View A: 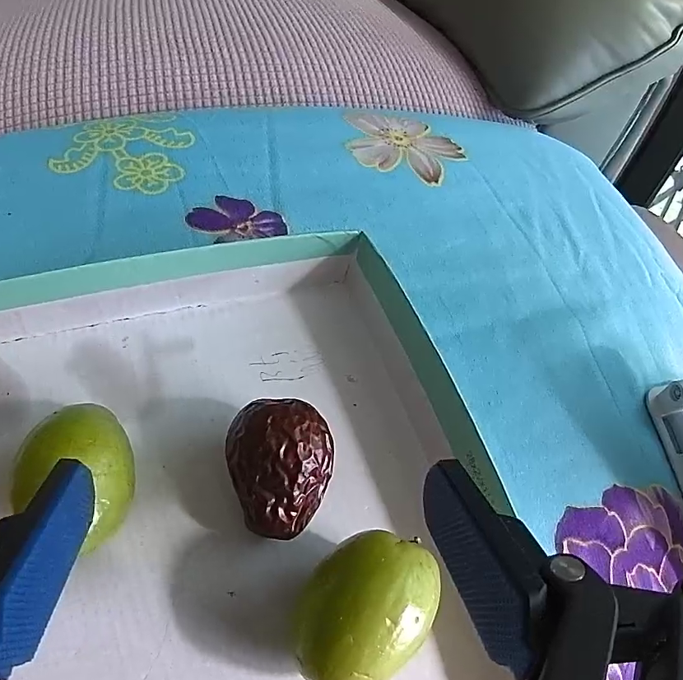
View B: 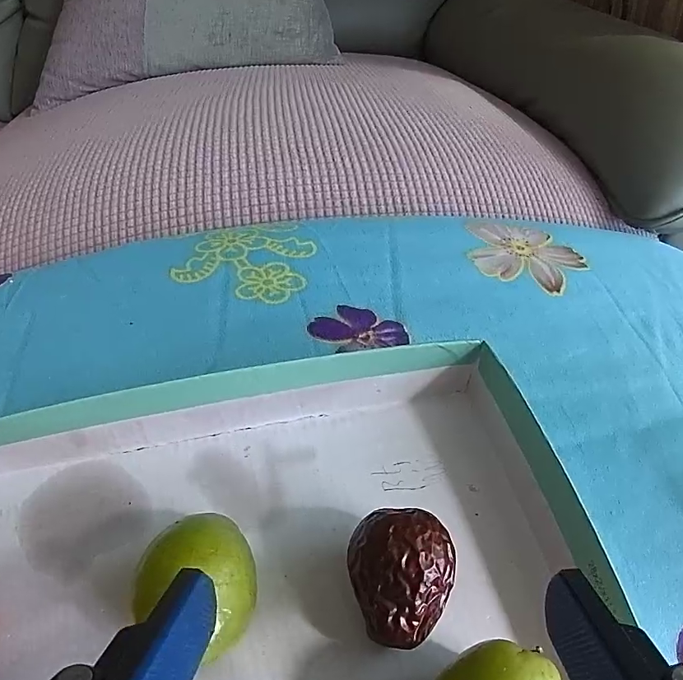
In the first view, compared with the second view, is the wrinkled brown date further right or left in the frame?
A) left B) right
A
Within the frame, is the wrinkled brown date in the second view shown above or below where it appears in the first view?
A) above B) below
B
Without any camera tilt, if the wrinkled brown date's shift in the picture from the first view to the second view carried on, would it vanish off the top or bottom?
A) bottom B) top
A
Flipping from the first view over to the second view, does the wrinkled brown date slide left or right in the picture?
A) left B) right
B
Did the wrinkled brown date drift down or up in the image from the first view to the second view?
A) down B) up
A
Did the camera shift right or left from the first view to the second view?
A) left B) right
A
